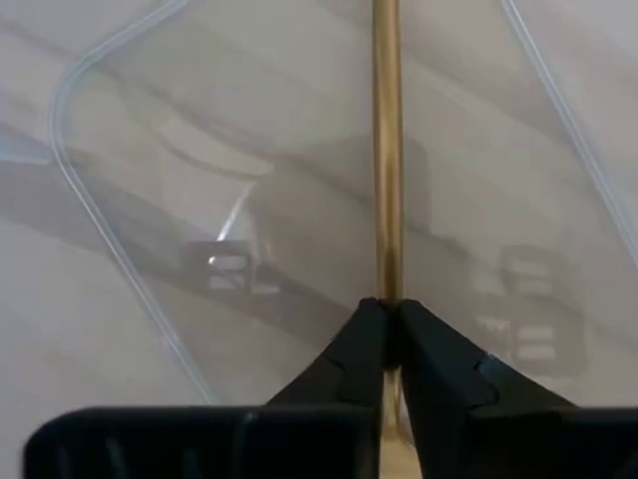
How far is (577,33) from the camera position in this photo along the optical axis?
0.336 feet

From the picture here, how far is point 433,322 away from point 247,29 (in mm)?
85

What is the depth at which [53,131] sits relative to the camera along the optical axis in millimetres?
119

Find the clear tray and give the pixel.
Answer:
[331,200]

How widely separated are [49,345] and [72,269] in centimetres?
2.3

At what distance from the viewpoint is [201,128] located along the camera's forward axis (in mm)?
114

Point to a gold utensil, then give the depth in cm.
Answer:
[386, 147], 10.9 cm

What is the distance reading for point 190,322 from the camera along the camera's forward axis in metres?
0.120

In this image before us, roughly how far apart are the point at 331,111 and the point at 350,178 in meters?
0.018

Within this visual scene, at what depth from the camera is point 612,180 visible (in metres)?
0.104

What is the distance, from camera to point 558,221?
107 mm

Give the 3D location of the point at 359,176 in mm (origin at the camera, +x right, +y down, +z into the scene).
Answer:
(11, -16, 111)

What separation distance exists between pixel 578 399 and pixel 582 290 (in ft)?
0.099

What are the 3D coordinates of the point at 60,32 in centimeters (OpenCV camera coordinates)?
(-6.6, -5.3, 11.6)

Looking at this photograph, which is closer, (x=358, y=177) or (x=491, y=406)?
(x=491, y=406)

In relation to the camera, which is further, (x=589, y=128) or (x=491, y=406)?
(x=589, y=128)

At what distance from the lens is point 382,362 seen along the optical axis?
0.073 meters

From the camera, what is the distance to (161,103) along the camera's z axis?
115 millimetres
